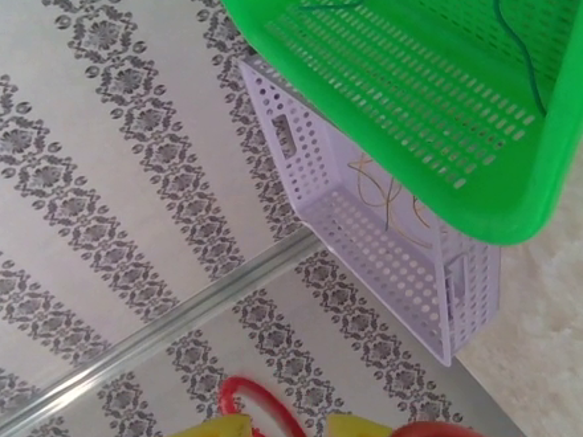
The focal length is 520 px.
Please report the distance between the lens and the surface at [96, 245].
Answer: Depth: 28.0in.
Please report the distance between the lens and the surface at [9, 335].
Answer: Depth: 28.9in.
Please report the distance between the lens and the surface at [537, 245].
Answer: Depth: 17.0in.
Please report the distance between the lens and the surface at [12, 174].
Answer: Depth: 22.5in.
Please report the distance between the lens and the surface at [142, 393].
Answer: Depth: 33.8in.
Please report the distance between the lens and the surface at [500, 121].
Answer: Depth: 13.4in.
